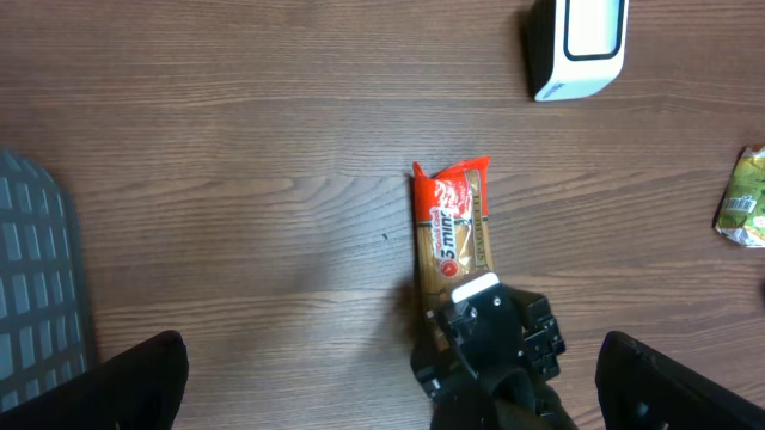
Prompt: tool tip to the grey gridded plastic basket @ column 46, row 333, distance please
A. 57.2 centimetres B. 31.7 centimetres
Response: B.

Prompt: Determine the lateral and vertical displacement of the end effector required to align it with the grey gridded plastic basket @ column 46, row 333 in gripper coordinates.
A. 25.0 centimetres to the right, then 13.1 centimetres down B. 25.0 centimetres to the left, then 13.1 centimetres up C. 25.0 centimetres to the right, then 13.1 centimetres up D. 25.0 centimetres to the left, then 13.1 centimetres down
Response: D.

